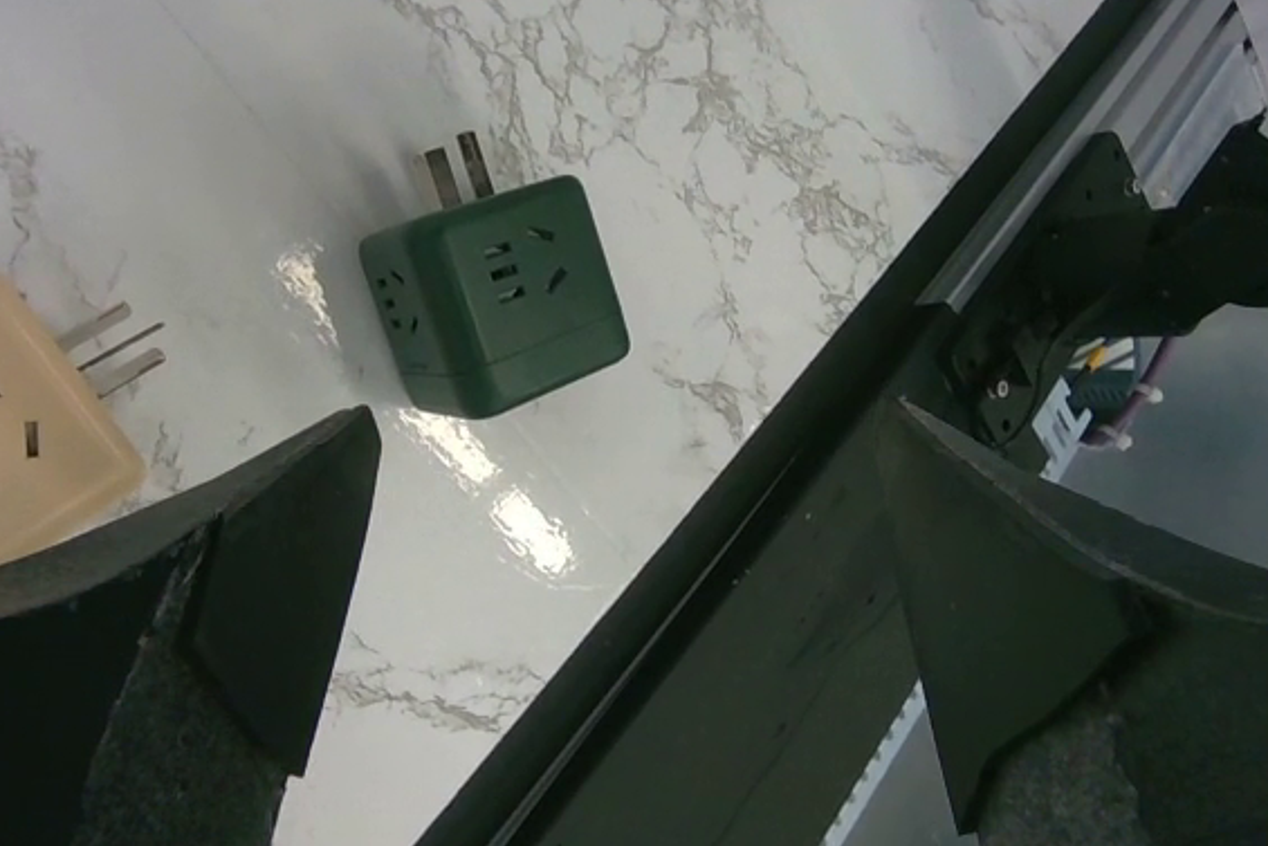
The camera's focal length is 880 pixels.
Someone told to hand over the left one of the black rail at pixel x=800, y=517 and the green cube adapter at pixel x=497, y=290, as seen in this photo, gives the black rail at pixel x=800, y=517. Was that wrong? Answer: yes
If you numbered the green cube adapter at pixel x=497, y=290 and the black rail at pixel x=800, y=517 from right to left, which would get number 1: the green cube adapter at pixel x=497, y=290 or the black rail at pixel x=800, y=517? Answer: the black rail
